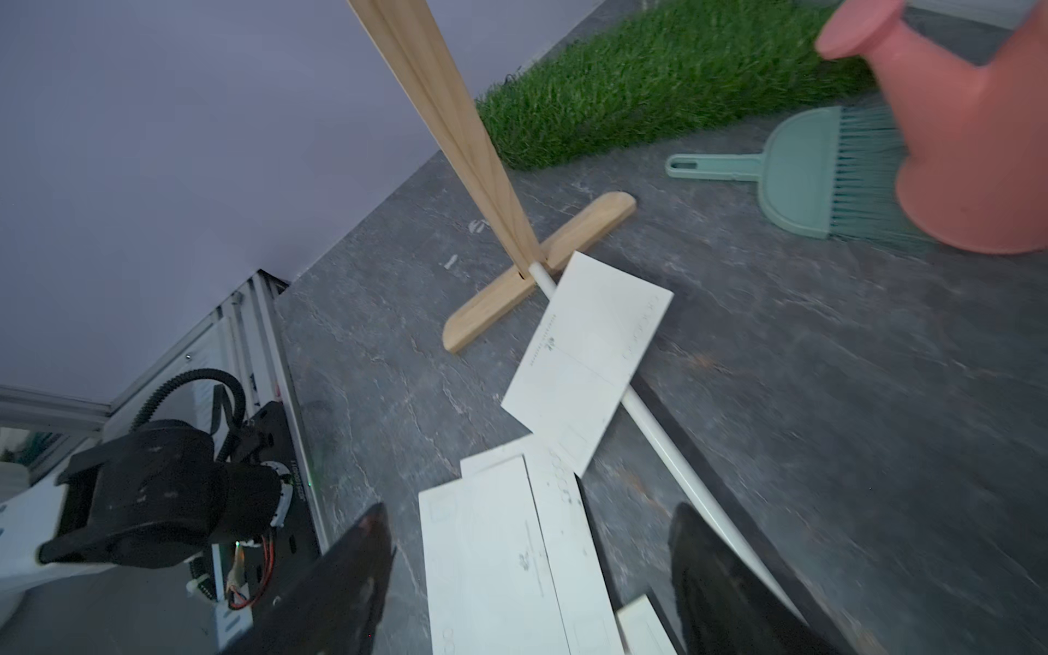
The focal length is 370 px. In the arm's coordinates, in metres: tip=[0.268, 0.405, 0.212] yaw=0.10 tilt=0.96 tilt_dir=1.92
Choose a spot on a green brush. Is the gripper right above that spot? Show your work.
Green brush: at (822, 176)
Spot straight below the gripper: (619, 519)
Gap right in the picture ≈ 0.183 m
Gap up in the picture ≈ 0.229 m
Picture right, in the arm's axes = (cos(yaw), sin(yaw)) = (cos(0.10), sin(0.10)) = (0.995, 0.100)
Picture up, in the arm's axes = (-sin(yaw), cos(yaw)) = (-0.100, 0.995)
Move = gap right × picture right + gap up × picture up = 0.183 × (0.995, 0.100) + 0.229 × (-0.100, 0.995) = (0.159, 0.246) m
New position = tip + move = (0.268, 0.405) + (0.159, 0.246) = (0.427, 0.651) m
Length of the move = √(0.159² + 0.246²) = 0.293 m
Lined up (within 0.02 m)? 0.293 ≥ 0.02, so no
